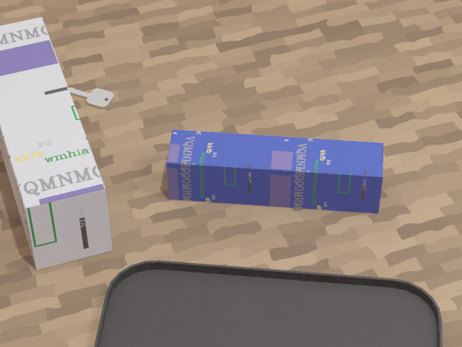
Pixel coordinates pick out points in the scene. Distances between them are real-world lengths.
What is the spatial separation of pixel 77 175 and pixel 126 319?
118 millimetres

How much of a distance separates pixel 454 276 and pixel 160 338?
0.240 metres

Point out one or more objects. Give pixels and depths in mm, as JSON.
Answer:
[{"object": "box", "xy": [275, 170], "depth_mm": 1007}]

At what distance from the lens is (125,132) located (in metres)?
1.102

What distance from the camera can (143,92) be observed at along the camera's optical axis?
1.138 meters

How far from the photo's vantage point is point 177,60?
1169 mm

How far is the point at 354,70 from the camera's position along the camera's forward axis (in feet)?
3.798

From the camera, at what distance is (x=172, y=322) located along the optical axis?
0.953 meters

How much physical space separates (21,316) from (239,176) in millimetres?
209

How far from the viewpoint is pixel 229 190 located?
40.53 inches

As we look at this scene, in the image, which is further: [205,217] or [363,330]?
[205,217]

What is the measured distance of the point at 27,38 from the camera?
1.075 m

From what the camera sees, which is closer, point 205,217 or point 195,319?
point 195,319

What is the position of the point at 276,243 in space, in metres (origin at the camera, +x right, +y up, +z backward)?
(0.038, -0.058, -1.011)

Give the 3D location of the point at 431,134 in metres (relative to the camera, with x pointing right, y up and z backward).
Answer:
(0.178, 0.035, -1.099)

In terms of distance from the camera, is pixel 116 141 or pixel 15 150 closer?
pixel 15 150

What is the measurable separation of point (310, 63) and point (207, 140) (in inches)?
7.16

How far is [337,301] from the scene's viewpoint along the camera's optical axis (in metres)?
0.966
